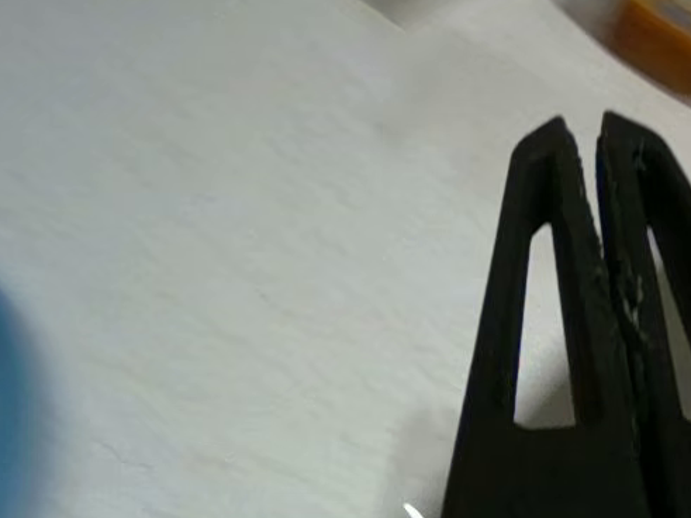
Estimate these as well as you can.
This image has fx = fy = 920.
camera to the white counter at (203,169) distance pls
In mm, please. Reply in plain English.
The white counter at (203,169) has a depth from the camera of 313mm.
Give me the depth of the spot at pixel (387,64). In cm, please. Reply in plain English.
The camera sees the spot at pixel (387,64) at a depth of 35.7cm.
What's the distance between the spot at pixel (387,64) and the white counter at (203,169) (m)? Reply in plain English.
The distance separating the spot at pixel (387,64) and the white counter at (203,169) is roughly 0.089m.
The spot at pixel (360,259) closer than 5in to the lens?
No.
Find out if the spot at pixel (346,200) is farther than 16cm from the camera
Yes.
